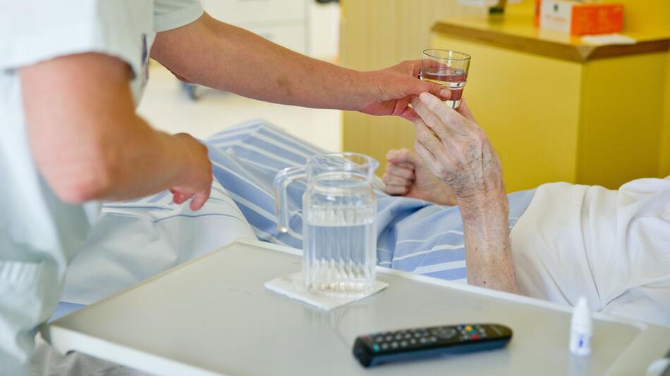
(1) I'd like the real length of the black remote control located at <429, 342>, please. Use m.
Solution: About 0.182 meters.
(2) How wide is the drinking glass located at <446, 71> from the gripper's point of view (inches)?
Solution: About 2.9 inches.
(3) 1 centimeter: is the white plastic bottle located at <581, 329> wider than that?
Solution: Yes.
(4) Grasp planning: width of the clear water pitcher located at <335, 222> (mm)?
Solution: About 120 millimeters.
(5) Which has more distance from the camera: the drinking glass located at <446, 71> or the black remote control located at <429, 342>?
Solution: The drinking glass.
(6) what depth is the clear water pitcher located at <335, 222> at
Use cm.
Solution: About 158.7 centimeters.
